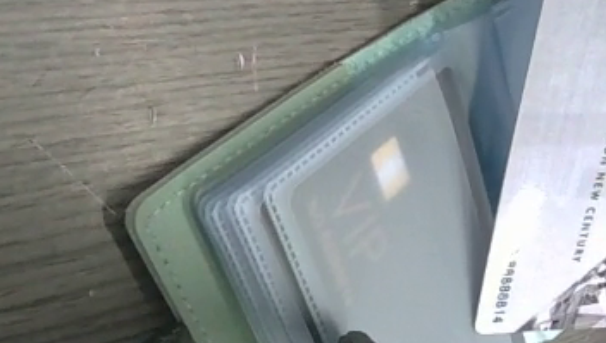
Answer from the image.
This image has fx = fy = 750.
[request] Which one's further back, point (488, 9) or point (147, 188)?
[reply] point (488, 9)
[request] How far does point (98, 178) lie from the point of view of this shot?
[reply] about 13.3 centimeters
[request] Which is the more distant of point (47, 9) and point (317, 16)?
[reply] point (317, 16)
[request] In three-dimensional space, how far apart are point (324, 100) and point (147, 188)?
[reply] about 4.2 centimeters
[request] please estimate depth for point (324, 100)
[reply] about 15.7 centimeters
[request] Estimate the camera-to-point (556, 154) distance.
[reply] about 16.6 centimeters
